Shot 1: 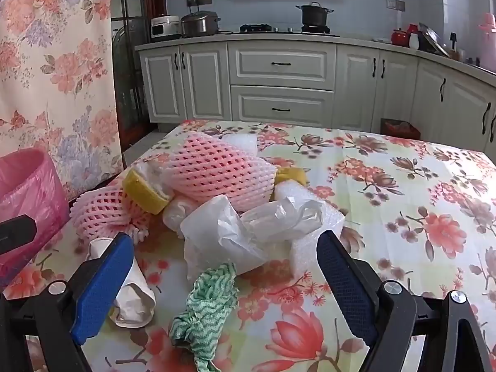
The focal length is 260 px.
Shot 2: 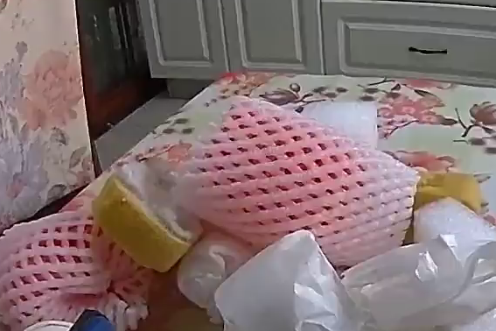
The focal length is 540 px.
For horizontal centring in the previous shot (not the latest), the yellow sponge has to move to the right.
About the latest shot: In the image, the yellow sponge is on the left.
